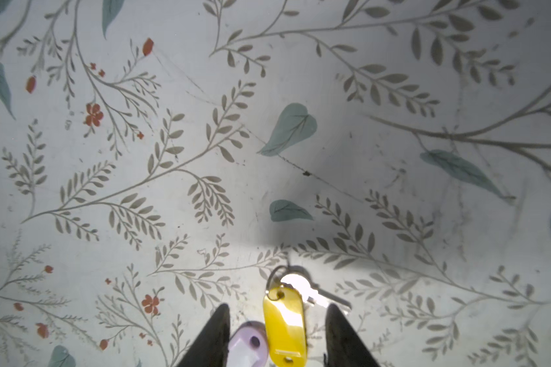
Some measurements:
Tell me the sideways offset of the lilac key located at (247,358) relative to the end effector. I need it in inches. 0.8 inches to the left
